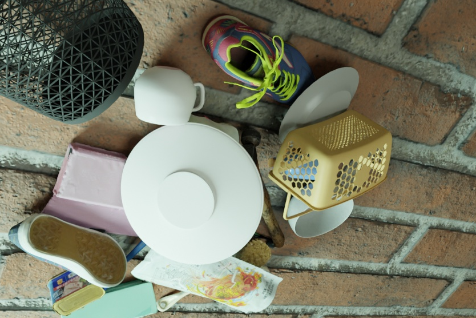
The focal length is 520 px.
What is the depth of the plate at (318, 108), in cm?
89.7
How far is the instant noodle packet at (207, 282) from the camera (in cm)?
102.0
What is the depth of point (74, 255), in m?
0.866
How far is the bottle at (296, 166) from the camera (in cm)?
98.0
